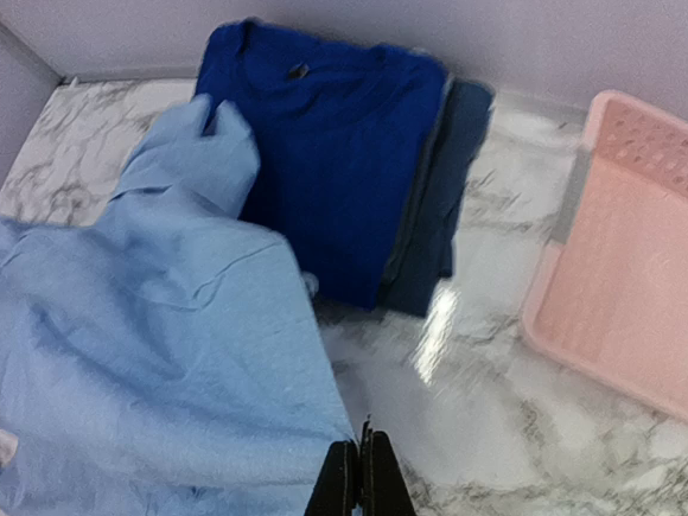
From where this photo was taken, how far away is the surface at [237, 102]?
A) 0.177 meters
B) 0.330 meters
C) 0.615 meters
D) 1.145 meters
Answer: B)
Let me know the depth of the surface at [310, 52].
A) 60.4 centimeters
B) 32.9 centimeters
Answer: B)
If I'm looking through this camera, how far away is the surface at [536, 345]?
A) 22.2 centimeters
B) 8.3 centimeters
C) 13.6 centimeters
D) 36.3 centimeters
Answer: A)
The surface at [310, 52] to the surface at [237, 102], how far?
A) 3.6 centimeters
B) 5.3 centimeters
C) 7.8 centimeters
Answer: C)
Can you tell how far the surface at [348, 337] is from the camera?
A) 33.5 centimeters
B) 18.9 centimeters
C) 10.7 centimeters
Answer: A)
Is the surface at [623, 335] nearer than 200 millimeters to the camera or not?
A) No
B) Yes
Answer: A)
